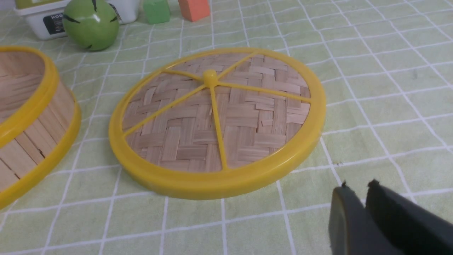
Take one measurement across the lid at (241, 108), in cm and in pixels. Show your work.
True size ≈ 20.3 cm
Edge pixels: (121, 124), (324, 98)
Apparent size = sqrt((324 - 121)^2 + (124 - 98)^2) = 205 px
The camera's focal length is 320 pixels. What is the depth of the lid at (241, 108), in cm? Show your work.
Distance from the camera = focal length * true size / apparent size = 320 * 20.3 / 205 = 31.7 cm
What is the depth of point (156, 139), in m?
0.296
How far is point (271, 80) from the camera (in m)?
0.333
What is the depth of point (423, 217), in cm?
8.8
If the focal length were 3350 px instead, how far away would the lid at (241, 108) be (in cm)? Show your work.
Distance from the camera = focal length * true size / apparent size = 3350 * 20.3 / 205 = 331.7 cm
